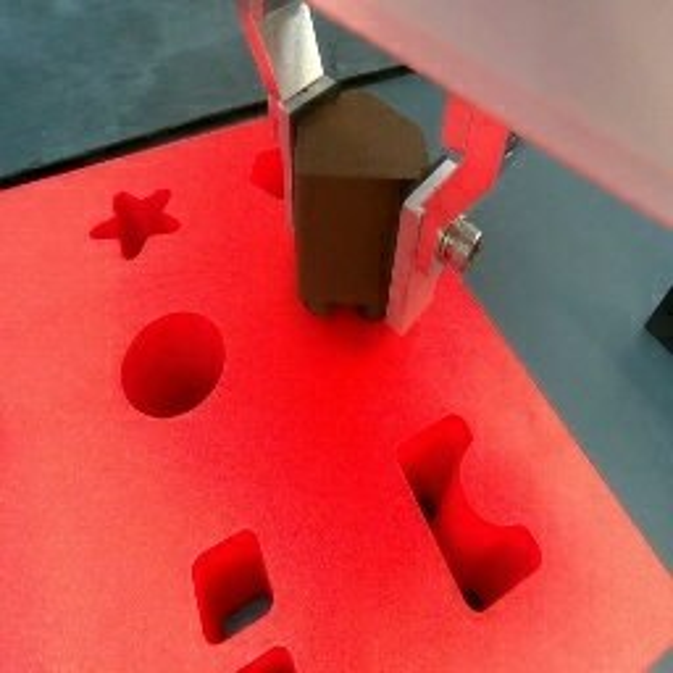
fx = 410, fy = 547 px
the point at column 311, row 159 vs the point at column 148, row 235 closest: The point at column 311, row 159
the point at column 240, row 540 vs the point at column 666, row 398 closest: The point at column 240, row 540
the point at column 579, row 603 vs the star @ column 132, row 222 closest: The point at column 579, row 603
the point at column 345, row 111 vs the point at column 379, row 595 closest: The point at column 379, row 595
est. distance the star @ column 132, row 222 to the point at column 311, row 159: 0.12 metres
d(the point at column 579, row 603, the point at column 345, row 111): 0.13 metres
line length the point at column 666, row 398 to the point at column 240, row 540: 0.21 metres
